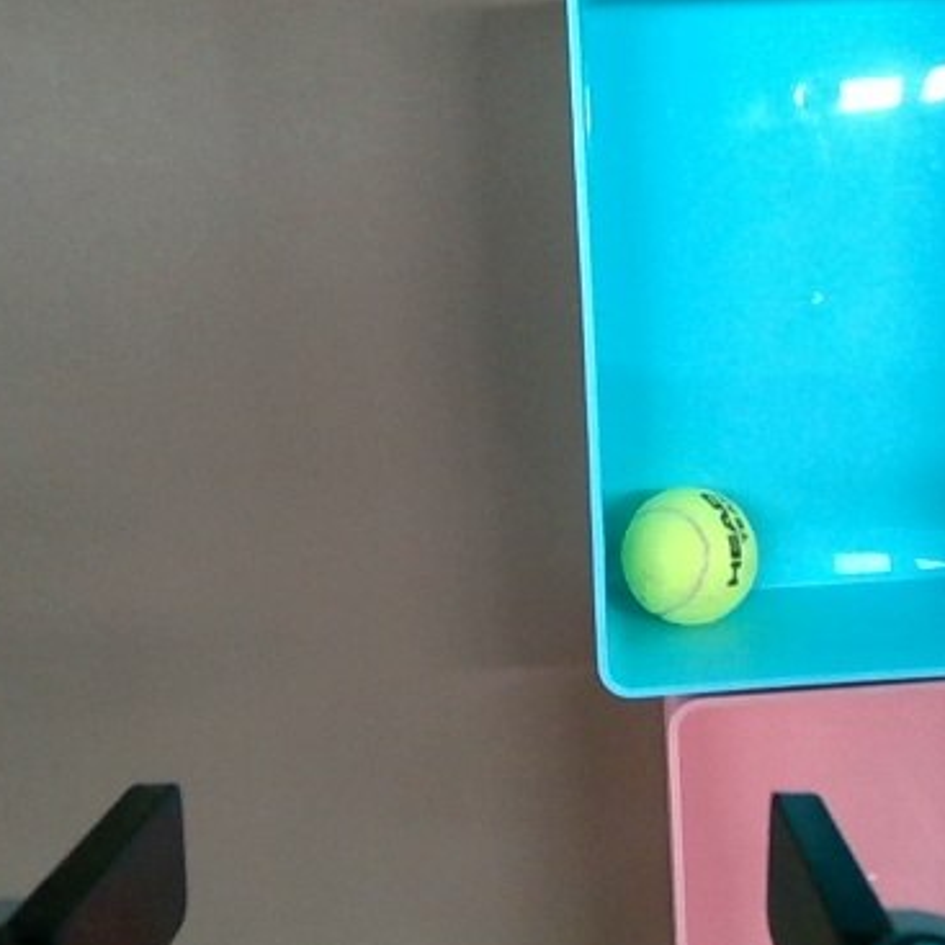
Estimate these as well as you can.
Disregarding distance from the camera, which is smaller: the yellow-green tennis ball or the blue bin at (879, 114)?
yellow-green tennis ball
Reply with right or left: which side of the yellow-green tennis ball is the blue bin at (879, 114) on in the image?
right
In the image, does the blue bin at (879, 114) appear up or down from the yellow-green tennis ball?
up
